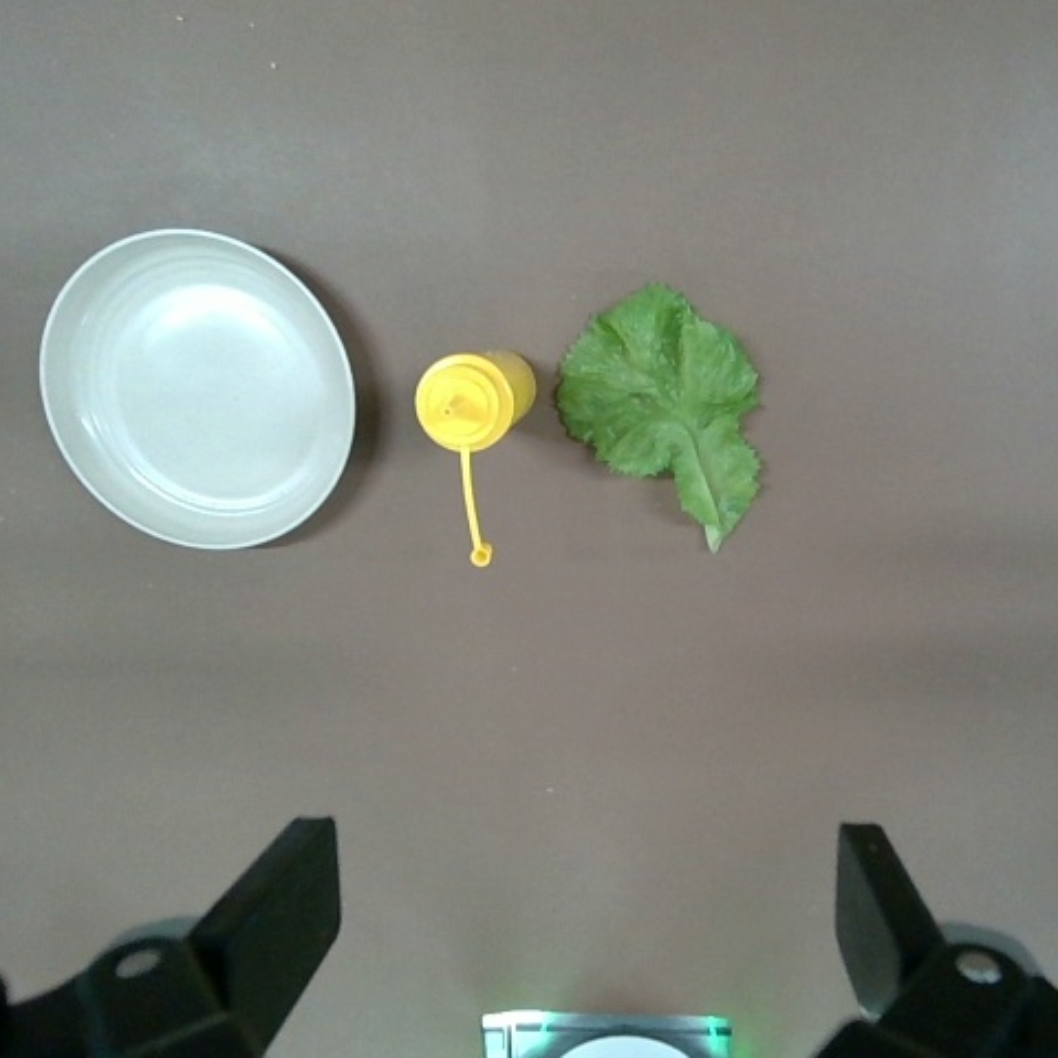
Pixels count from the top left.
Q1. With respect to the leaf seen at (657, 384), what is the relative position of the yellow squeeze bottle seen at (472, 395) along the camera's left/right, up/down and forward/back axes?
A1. Left 8.8 cm, down 2.8 cm and back 13.4 cm

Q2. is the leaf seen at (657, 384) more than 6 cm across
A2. Yes

